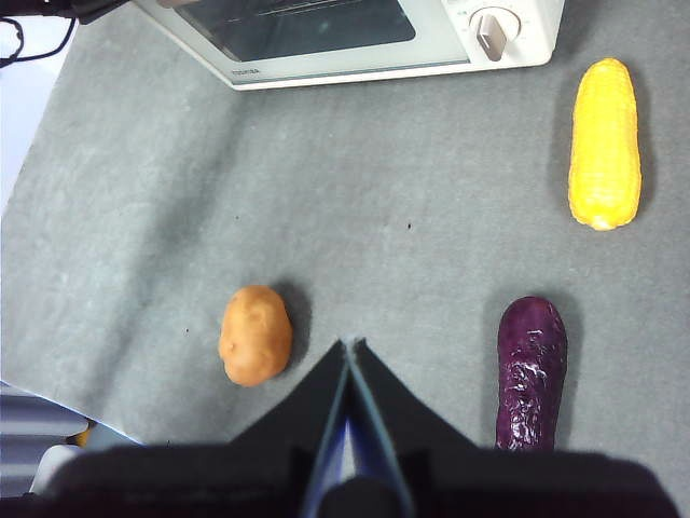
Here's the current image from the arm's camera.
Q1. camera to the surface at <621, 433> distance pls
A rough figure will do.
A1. Approx. 316 mm.

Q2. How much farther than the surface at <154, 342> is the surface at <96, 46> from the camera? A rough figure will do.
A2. Approx. 295 mm.

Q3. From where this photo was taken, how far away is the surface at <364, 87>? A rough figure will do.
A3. Approx. 514 mm.

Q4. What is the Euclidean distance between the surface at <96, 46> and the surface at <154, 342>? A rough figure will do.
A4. Approx. 594 mm.

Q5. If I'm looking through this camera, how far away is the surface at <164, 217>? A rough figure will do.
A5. Approx. 618 mm.

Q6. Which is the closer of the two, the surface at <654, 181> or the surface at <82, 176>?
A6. The surface at <654, 181>.

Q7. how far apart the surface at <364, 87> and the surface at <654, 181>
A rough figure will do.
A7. Approx. 290 mm.

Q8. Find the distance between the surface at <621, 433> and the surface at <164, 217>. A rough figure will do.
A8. Approx. 537 mm.

